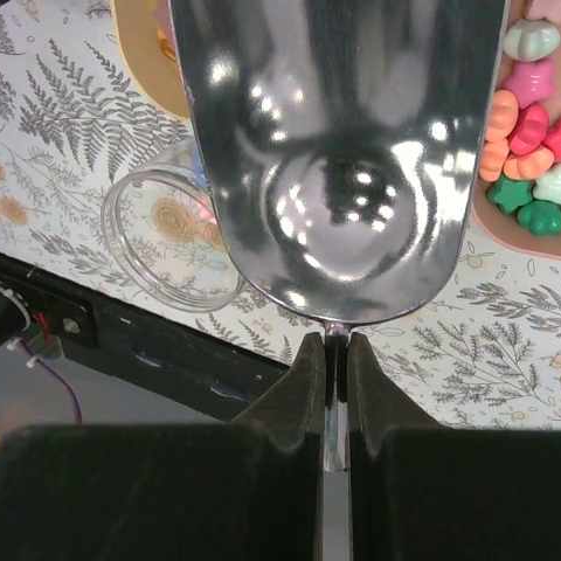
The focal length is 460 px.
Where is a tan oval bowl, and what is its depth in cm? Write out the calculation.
Location: (154, 73)
Endpoints: (127, 67), (164, 55)
Size in pixels = √((164 - 127)² + (67 - 55)²) = 39 px
Real size ≈ 2.2 cm
Depth = focal length × real size / size in pixels = 460 × 2.2 / 39 = 25.9 cm
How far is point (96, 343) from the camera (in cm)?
49.9
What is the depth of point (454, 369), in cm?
36.1
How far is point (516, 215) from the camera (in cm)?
25.7
